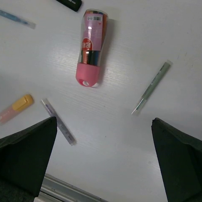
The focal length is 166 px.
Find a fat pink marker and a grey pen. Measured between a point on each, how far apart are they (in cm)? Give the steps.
Fat pink marker: pixel (90, 46), depth ≈ 28.8 cm
Grey pen: pixel (151, 86), depth ≈ 30.4 cm
Gap across the image ≈ 13.0 cm
Depth gap = 30.4 − 28.8 = 1.6 cm
Total distance = √(gap across the image² + depth gap²) = √(13.0² + 1.6²) = 13.1 cm
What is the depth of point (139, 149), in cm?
32.7
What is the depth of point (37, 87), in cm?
36.5
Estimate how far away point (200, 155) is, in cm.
6.9
